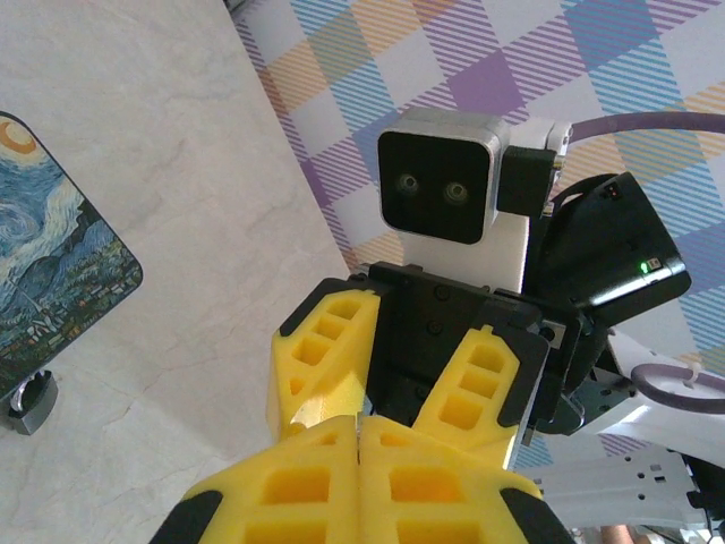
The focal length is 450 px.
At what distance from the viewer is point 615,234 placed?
20.6 cm

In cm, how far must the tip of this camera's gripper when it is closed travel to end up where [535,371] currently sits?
6.8

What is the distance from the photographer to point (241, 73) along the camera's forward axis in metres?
0.67

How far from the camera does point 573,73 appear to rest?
2.030ft

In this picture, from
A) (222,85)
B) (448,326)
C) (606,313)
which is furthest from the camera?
(222,85)

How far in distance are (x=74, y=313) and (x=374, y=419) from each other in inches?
9.25

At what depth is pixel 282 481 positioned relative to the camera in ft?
0.23

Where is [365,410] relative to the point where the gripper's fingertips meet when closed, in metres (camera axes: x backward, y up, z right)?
(-0.088, -0.021, 0.003)

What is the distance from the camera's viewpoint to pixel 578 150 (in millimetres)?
641

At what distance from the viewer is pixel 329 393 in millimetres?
141

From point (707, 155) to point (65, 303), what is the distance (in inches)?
29.18

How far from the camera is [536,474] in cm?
46.2

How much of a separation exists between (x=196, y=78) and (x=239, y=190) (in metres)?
0.16

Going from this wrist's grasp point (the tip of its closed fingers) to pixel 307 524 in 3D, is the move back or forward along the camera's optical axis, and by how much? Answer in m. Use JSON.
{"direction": "back", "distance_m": 0.036}

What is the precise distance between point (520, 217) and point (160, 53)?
0.52m

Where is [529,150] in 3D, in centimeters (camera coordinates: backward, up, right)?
(-14.4, 4.0, 5.6)

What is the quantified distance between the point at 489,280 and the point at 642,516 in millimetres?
352

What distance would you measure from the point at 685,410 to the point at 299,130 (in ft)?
2.26

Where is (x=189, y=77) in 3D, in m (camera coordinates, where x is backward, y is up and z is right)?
(-0.553, 0.245, -0.208)

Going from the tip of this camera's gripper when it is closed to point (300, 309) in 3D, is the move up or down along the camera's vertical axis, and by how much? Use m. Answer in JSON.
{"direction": "up", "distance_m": 0.022}

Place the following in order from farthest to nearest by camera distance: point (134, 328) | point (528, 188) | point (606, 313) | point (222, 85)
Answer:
point (222, 85)
point (134, 328)
point (606, 313)
point (528, 188)

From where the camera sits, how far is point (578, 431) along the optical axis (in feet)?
0.90

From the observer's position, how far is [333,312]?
16.4 centimetres

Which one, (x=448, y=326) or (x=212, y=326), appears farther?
(x=212, y=326)

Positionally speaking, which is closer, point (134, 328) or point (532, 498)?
point (532, 498)

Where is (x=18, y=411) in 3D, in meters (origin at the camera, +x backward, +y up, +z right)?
(-0.254, -0.080, -0.195)

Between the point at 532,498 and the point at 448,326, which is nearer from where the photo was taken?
the point at 532,498
